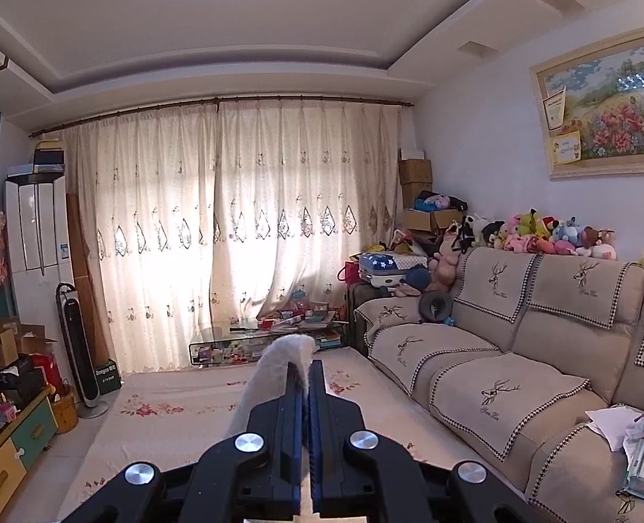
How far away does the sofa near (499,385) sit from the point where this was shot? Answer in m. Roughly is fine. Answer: 1.3 m
